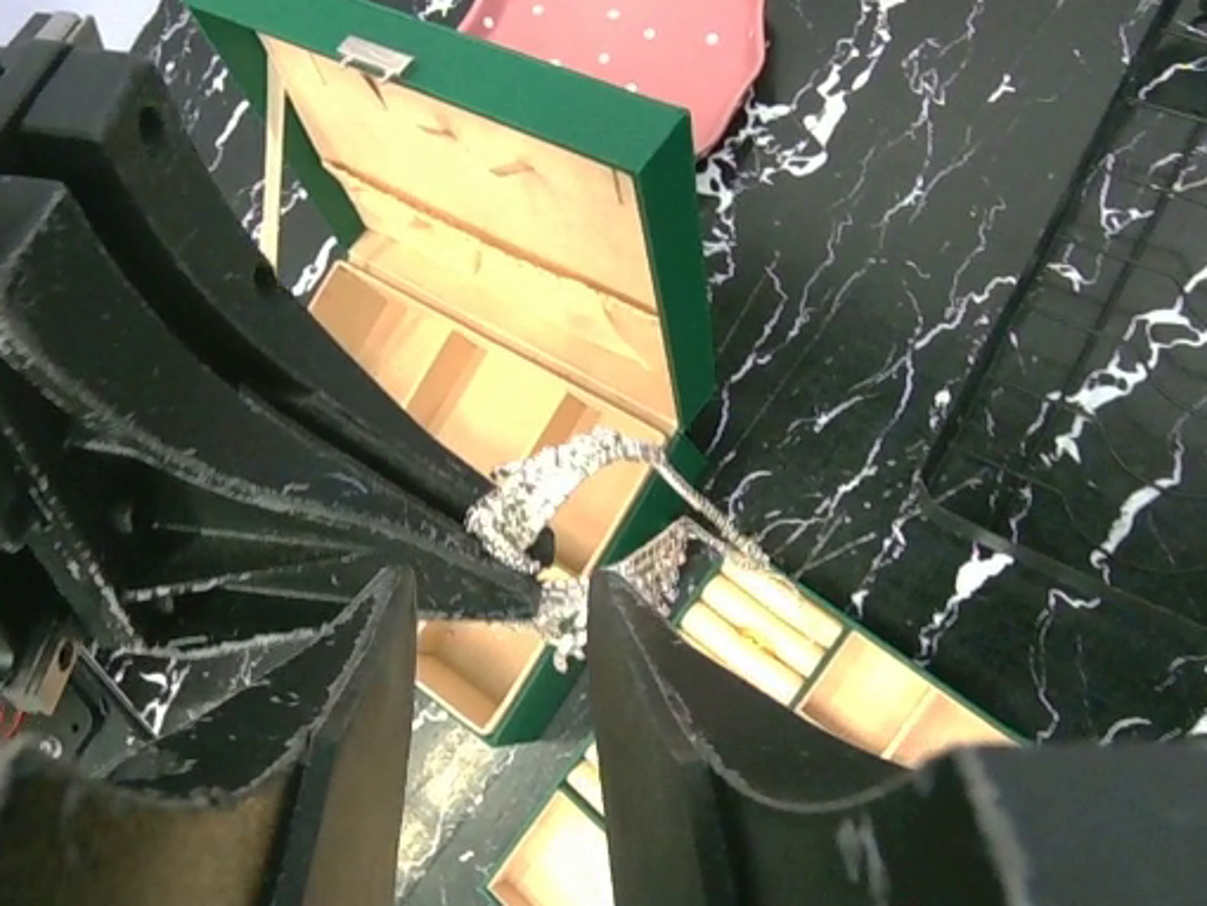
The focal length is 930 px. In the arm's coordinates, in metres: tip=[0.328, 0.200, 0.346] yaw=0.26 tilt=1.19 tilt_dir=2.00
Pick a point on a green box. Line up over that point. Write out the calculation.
Green box: pixel (505, 195)
Where the gripper would land: (771, 684)
Gap right in the picture ≈ -0.074 m
Gap up in the picture ≈ 0.196 m
Picture right, in the arm's axes = (cos(yaw), sin(yaw)) = (cos(0.26), sin(0.26)) = (0.966, 0.257)
Picture up, in the arm's axes = (-sin(yaw), cos(yaw)) = (-0.257, 0.966)
Move = gap right × picture right + gap up × picture up = -0.074 × (0.966, 0.257) + 0.196 × (-0.257, 0.966) = (-0.122, 0.170) m
New position = tip + move = (0.328, 0.200) + (-0.122, 0.170) = (0.206, 0.370) m
Length of the move = √((-0.122)² + 0.170²) = 0.209 m
Lined up already (within 0.02 m)? 0.209 ≥ 0.02, so no
